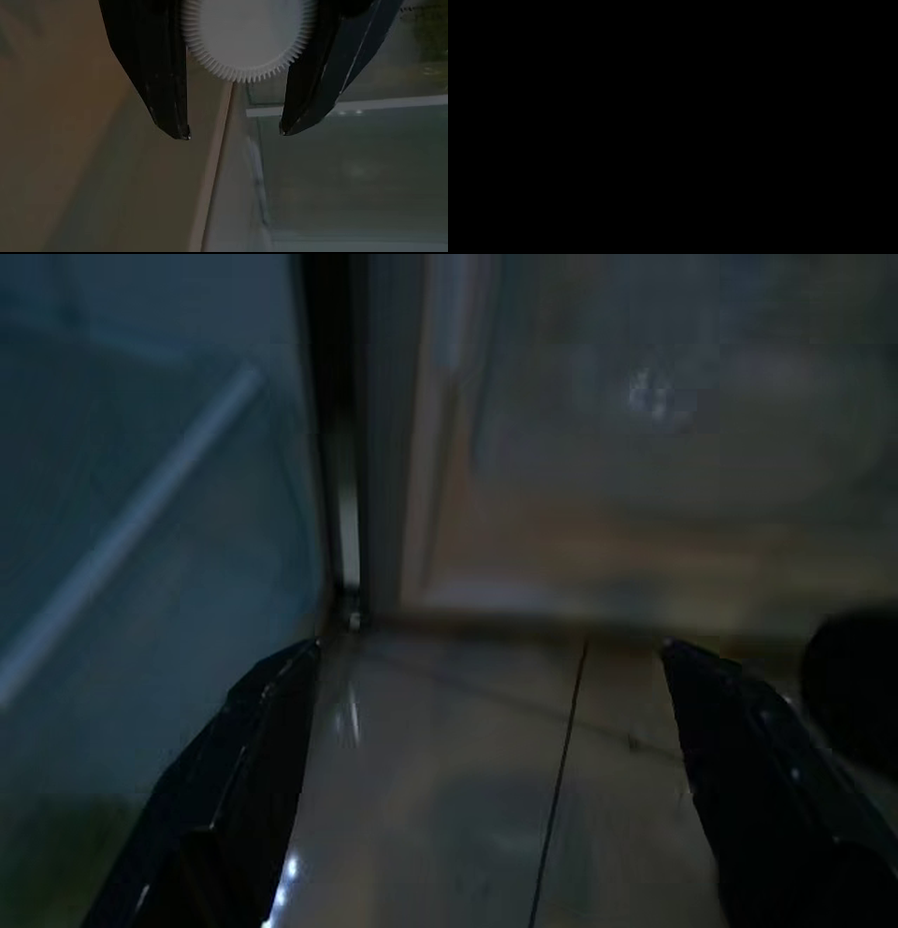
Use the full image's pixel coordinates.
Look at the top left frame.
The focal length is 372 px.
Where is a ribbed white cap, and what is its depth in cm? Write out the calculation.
Pixel: (250, 10)
Opposite edges: (182, 13), (315, 13)
Span in the image = 315 − 182 = 133 px
Physical span ≈ 2.7 cm
Distance = focal length × physical span ÷ span in the image = 372 × 2.7 ÷ 133 = 7.6 cm
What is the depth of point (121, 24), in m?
0.07
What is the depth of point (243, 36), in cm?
7.7
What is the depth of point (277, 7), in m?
0.07
